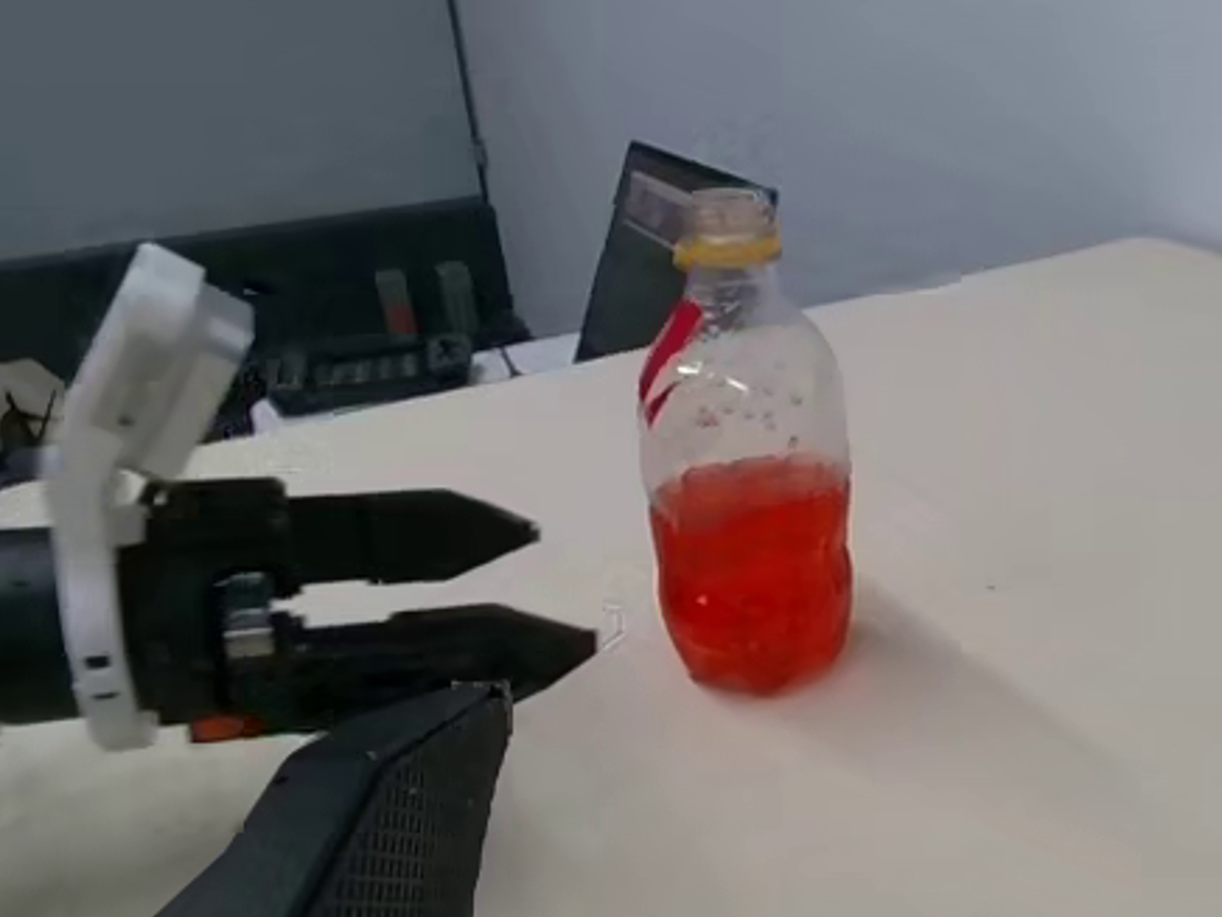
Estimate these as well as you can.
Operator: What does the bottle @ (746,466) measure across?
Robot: 2.6 inches
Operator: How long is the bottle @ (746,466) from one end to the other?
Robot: 6.6 inches
